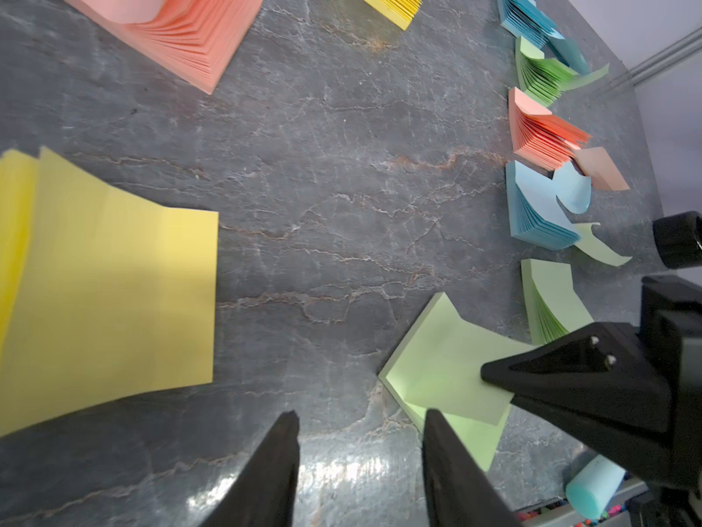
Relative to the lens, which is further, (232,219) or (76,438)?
(232,219)

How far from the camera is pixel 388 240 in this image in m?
0.21

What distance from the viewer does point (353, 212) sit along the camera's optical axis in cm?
20.3

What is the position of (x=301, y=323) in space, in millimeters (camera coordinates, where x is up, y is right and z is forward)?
(-32, -28, 171)

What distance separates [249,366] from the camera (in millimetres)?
154

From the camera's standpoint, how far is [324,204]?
19.3cm

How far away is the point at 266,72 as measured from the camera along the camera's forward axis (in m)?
0.19

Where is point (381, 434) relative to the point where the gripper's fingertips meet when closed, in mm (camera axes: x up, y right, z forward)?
(-49, 17, 87)

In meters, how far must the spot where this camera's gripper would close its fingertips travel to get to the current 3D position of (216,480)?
0.09

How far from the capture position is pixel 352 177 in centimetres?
20.9

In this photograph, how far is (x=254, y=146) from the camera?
177mm

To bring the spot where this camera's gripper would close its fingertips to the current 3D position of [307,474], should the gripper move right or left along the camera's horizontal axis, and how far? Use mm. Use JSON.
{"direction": "left", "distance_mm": 24}

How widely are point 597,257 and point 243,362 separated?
405 millimetres

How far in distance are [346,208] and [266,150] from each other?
61mm

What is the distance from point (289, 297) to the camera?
170 mm

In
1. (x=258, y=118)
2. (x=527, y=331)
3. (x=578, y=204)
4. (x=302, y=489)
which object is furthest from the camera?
(x=578, y=204)

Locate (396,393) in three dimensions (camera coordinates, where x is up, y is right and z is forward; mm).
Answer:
(-75, 28, 184)

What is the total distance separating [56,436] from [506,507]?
0.513 feet

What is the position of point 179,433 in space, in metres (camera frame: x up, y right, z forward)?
(-0.071, -0.077, 0.135)

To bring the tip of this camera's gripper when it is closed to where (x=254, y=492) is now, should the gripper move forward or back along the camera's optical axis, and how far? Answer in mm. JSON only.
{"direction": "back", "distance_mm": 32}

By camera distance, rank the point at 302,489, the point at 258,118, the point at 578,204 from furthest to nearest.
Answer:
1. the point at 578,204
2. the point at 258,118
3. the point at 302,489

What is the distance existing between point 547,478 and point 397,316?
0.20 meters

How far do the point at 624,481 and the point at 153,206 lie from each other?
0.48m

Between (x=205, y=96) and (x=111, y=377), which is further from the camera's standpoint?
(x=205, y=96)

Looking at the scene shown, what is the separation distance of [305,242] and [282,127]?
71 millimetres

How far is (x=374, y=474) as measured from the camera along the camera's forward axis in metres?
0.18
